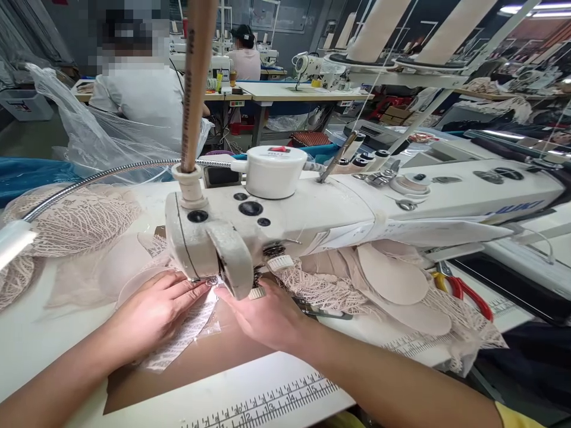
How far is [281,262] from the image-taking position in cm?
11.3

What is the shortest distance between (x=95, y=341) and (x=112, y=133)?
1.706 feet

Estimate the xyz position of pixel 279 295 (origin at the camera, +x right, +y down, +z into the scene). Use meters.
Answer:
(-0.010, 0.138, 0.243)

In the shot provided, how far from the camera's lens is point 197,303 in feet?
0.778

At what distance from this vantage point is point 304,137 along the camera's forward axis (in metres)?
1.540

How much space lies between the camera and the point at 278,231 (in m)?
0.126

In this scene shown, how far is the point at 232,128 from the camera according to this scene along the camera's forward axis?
86.02 inches

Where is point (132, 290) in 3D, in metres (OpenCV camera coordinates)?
(-0.190, 0.128, 0.194)

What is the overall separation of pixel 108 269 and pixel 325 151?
80.8 centimetres

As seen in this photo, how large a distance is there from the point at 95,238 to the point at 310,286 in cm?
35.9

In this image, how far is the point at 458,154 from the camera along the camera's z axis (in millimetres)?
337

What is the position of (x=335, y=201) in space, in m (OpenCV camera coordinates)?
(0.037, -0.013, 0.159)

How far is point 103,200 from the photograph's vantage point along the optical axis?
281mm

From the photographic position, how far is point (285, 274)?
0.909ft

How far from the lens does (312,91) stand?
4.908 feet

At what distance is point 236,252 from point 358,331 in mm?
312
